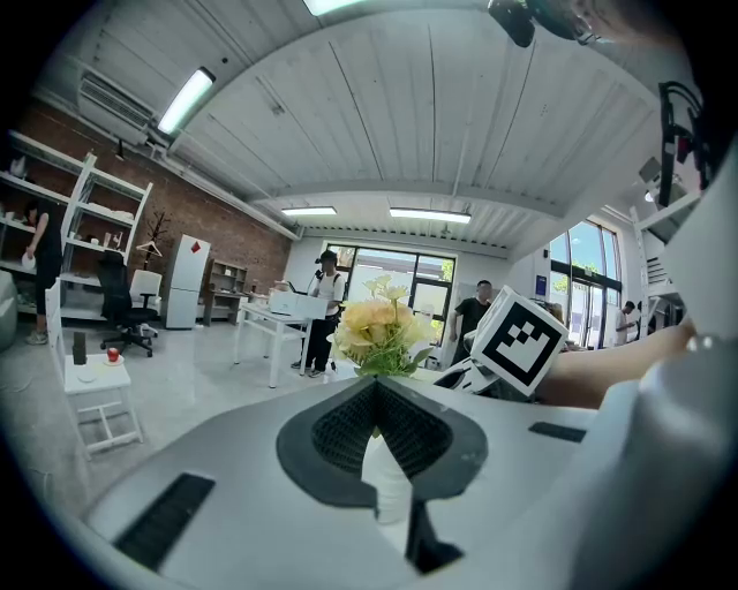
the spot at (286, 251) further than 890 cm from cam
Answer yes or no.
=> No
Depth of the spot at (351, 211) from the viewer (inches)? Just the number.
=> 133.3
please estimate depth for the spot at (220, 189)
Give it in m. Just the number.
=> 2.236
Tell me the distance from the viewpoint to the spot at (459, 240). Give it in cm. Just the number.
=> 364.3
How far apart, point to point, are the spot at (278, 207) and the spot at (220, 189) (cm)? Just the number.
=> 137.4
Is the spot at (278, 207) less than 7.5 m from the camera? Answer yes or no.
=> Yes
